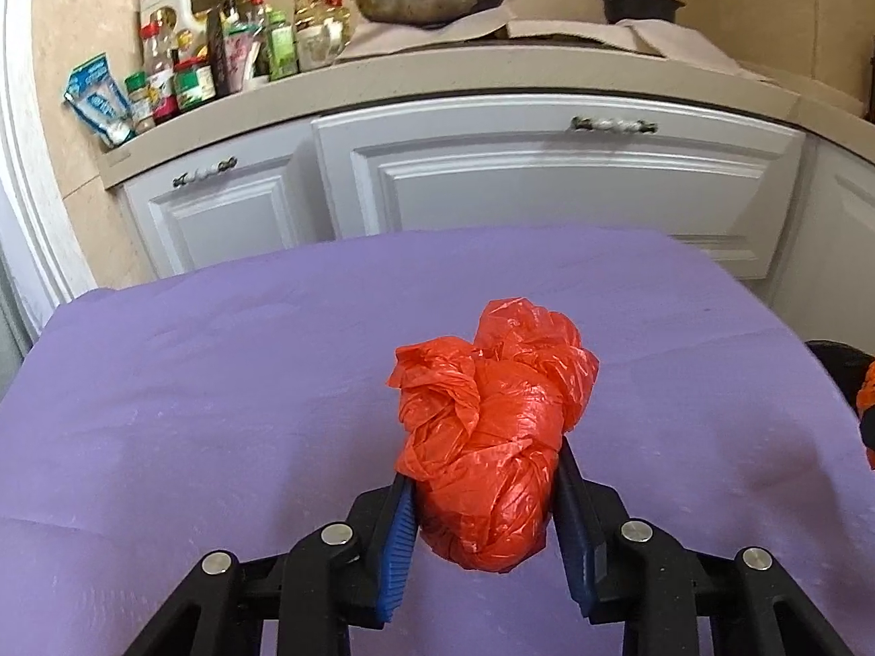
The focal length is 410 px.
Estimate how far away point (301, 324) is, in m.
0.271
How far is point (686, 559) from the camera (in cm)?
6.4
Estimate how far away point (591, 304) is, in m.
0.272
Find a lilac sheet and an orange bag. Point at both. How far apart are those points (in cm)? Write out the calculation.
Lilac sheet: pixel (182, 418), depth ≈ 20.7 cm
Orange bag: pixel (488, 409), depth ≈ 10.0 cm
Difference across the image ≈ 19.4 cm
Depth difference = 20.7 − 10.0 = 10.7 cm
Straight-line distance = √(difference across the image² + depth difference²) = √(19.4² + 10.7²) = 22.2 cm
